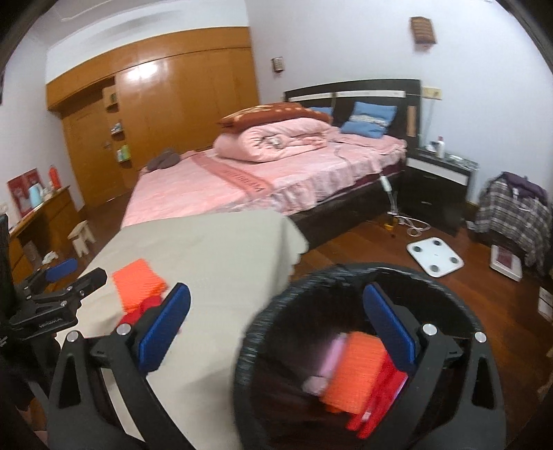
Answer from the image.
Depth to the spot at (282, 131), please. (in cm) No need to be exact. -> Looks like 121 cm.
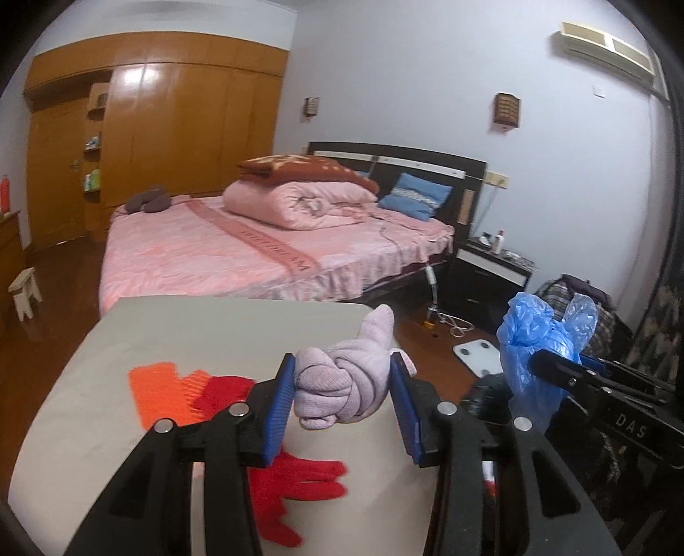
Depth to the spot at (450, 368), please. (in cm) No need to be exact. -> Looks like 114 cm.
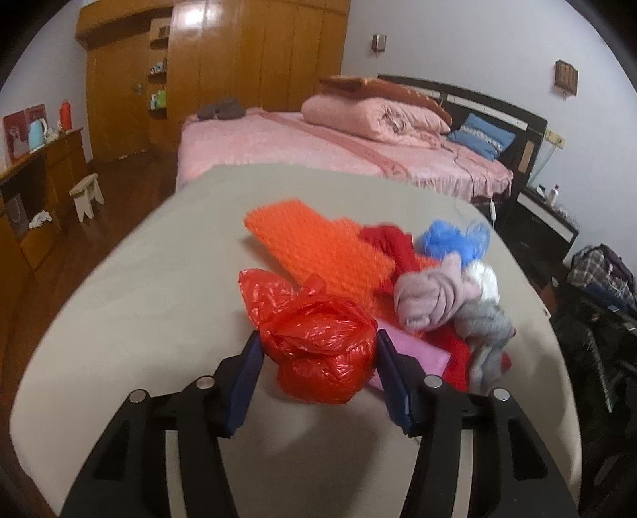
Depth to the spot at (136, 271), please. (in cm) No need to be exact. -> Looks like 20 cm.
